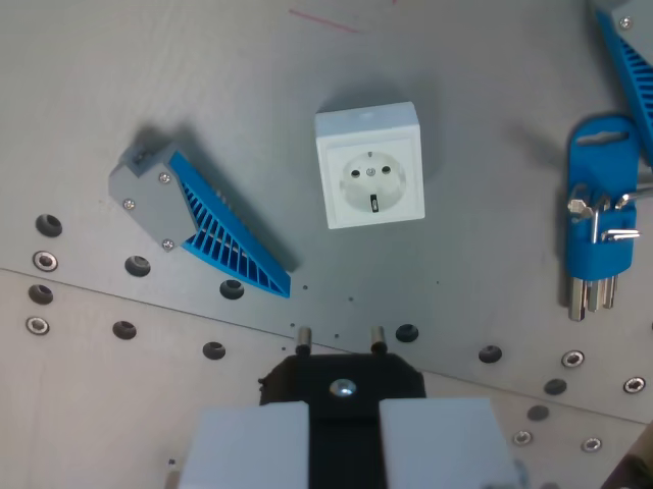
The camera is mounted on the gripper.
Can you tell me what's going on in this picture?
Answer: A gripper is seen from above a grey metal surface with drilled holes, where a few objects, some of them white and some blue, are laid out.
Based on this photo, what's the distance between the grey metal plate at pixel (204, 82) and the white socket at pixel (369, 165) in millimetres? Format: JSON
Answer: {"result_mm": 116}
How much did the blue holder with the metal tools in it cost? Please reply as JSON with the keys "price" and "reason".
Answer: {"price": null, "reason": "The photo doesn't show what the blue holder cost."}
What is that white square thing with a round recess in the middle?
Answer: It's a power socket.
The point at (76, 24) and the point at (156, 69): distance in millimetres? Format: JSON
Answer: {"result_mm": 52}
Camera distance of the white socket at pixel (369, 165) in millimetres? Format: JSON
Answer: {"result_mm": 379}
